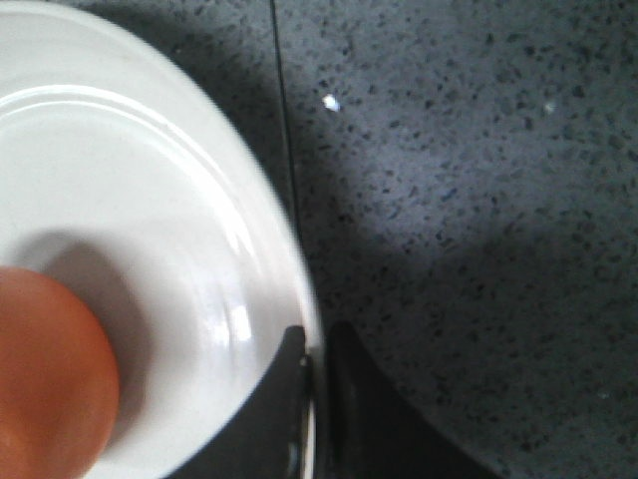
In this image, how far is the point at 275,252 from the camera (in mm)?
131

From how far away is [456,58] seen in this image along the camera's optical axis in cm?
12.6

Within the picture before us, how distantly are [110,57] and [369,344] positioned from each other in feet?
0.36

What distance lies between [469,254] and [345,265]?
0.108 feet

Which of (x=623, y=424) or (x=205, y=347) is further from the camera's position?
(x=205, y=347)

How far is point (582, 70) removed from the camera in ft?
0.39

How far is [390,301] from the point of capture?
0.440 ft

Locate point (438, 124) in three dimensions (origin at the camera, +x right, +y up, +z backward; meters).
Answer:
(0.032, 0.027, -0.128)

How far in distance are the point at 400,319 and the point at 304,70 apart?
2.90 inches

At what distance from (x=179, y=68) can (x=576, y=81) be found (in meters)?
0.11

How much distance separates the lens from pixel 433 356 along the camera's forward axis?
132 mm

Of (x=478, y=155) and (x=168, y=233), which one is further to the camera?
(x=168, y=233)

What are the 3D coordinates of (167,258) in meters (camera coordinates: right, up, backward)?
(-0.045, -0.009, -0.148)

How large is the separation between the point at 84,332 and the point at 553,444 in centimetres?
12.9

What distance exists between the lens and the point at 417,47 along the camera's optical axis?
0.421 feet

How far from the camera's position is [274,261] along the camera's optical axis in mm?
132

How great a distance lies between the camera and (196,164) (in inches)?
5.52

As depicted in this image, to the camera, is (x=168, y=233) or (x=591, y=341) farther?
(x=168, y=233)

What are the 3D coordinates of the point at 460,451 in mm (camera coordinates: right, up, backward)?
(19, -30, -66)

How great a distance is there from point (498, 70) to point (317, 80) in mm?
47

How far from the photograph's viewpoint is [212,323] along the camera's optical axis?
5.70 inches
